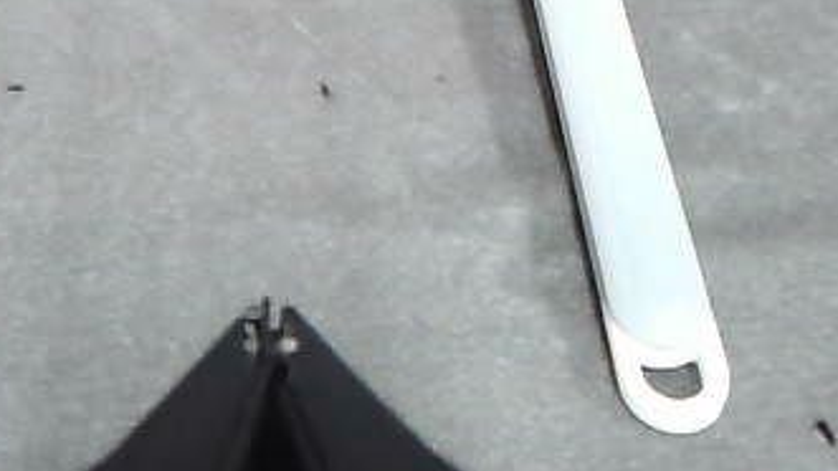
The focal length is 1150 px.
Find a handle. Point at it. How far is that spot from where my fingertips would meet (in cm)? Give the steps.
Where the fingertips would meet: at (269, 348), depth ~ 13.3 cm
Handle: at (646, 267), depth ~ 21.9 cm
Forward = object depth - fingertip depth = 21.9 - 13.3 = 8.6 cm
Right of the fingertips ~ 7.2 cm
Down from the fingertips ~ 0.2 cm
Total distance = sqrt(forward**2 + right**2 + down**2) = sqrt(8.6**2 + 7.2**2 + 0.2**2) = 11.2 cm
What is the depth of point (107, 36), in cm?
28.3
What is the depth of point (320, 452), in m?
0.10
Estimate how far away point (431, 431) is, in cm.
20.7
